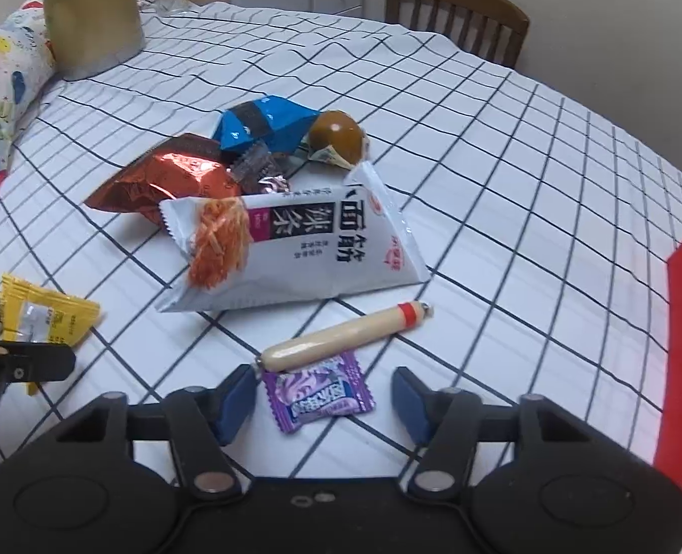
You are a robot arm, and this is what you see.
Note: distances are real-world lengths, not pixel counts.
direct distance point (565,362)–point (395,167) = 7 in
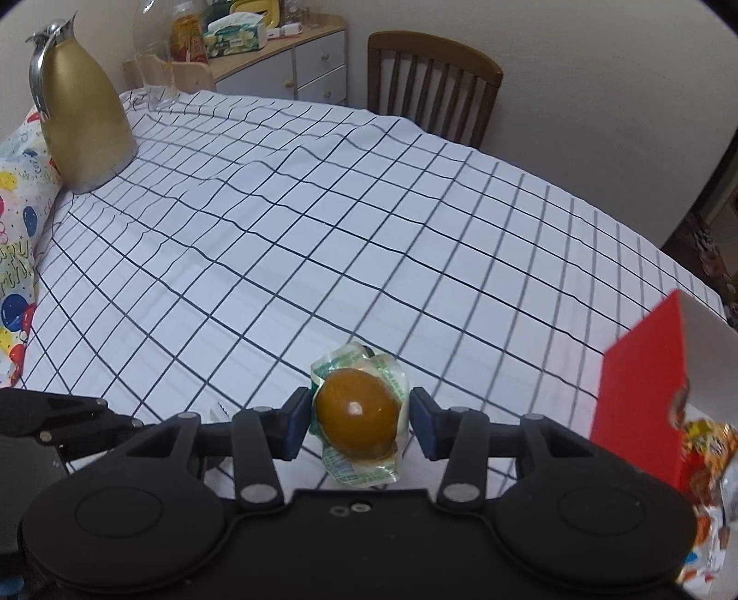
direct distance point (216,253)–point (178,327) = 3 in
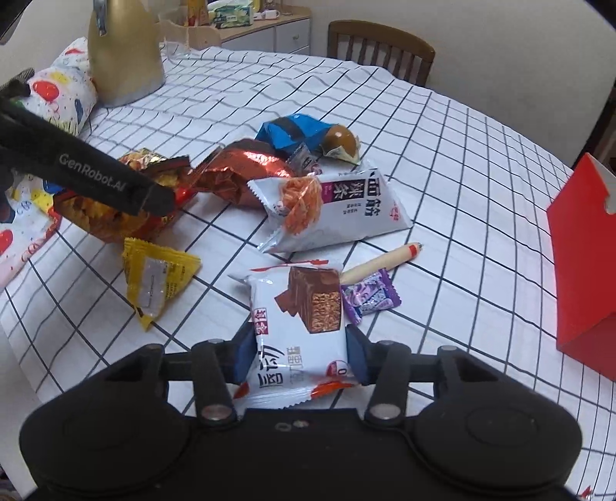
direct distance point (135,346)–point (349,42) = 48 in
